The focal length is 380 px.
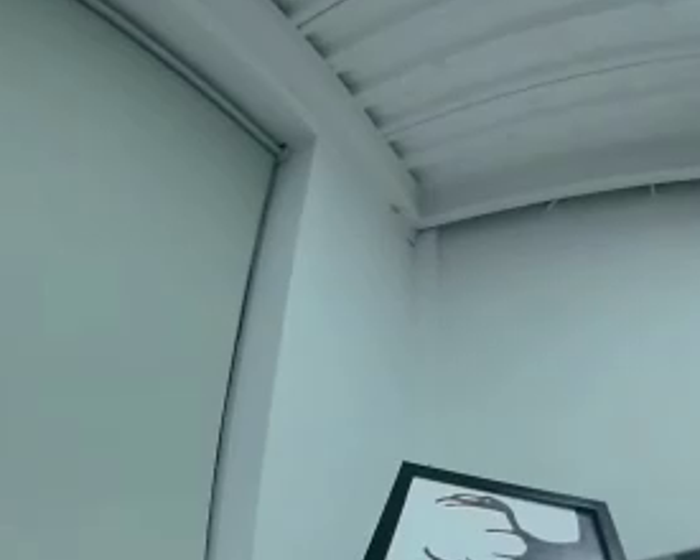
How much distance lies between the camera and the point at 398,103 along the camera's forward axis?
183.8cm

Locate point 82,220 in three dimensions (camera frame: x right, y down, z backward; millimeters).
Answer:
(-727, -199, -953)

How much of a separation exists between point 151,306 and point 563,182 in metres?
1.88

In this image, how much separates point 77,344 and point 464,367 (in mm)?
1634

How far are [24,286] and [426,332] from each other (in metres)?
1.75

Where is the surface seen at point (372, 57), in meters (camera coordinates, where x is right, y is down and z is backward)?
(0.104, -0.971, -1.642)

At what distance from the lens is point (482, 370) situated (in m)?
1.78

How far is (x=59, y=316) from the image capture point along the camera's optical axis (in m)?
0.84

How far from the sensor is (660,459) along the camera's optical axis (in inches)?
47.37

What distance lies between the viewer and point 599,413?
141.9 cm

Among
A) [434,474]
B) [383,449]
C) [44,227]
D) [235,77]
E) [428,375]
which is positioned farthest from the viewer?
[428,375]

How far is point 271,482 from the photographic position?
104.4 cm

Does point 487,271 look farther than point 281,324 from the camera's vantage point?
Yes

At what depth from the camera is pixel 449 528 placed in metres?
0.23

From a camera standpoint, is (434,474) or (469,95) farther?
(469,95)

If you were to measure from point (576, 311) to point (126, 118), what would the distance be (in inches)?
76.80

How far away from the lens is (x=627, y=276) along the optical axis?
1626mm

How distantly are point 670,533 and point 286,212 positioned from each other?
6.506 feet

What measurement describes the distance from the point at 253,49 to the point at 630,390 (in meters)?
2.00

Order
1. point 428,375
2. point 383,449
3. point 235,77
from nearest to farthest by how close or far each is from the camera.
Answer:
point 235,77 → point 383,449 → point 428,375

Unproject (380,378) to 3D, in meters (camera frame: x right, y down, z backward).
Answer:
(0.141, 0.437, -1.691)

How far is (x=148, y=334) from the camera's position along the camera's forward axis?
104.3 centimetres

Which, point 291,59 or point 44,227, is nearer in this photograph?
point 44,227
